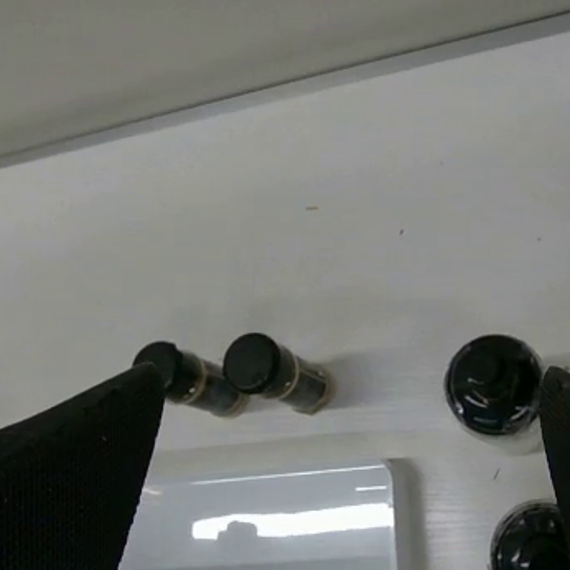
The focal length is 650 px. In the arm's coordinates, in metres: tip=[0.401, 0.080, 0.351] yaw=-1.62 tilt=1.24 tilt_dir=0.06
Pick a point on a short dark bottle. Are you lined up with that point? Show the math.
Short dark bottle: at (529, 546)
Where the gripper would land if lowered vertically: (520, 481)
Gap right in the picture ≈ 0.015 m
Gap up in the picture ≈ -0.039 m
Picture right, in the arm's axes = (cos(yaw), sin(yaw)) = (cos(-1.62), sin(-1.62)) = (-0.049, -0.999)
Picture up, in the arm's axes = (-sin(yaw), cos(yaw)) = (0.999, -0.049)
Move = gap right × picture right + gap up × picture up = 0.015 × (-0.049, -0.999) + (-0.039) × (0.999, -0.049) = (-0.040, -0.013) m
New position = tip + move = (0.401, 0.080) + (-0.040, -0.013) = (0.361, 0.067) m
Length of the move = √((-0.040)² + (-0.013)²) = 0.042 m
Lined up (within 0.02 m)? 0.042 ≥ 0.02, so no
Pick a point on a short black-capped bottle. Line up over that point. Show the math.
Short black-capped bottle: at (262, 366)
Where the gripper would land if lowered vertically: (520, 481)
Gap right in the picture ≈ -0.145 m
Gap up in the picture ≈ 0.067 m
Picture right, in the arm's axes = (cos(yaw), sin(yaw)) = (cos(-1.62), sin(-1.62)) = (-0.049, -0.999)
Picture up, in the arm's axes = (-sin(yaw), cos(yaw)) = (0.999, -0.049)
Move = gap right × picture right + gap up × picture up = -0.145 × (-0.049, -0.999) + 0.067 × (0.999, -0.049) = (0.074, 0.142) m
New position = tip + move = (0.401, 0.080) + (0.074, 0.142) = (0.475, 0.222) m
Length of the move = √(0.074² + 0.142²) = 0.160 m
Lined up before moving (within 0.02 m)? 0.160 ≥ 0.02, so no
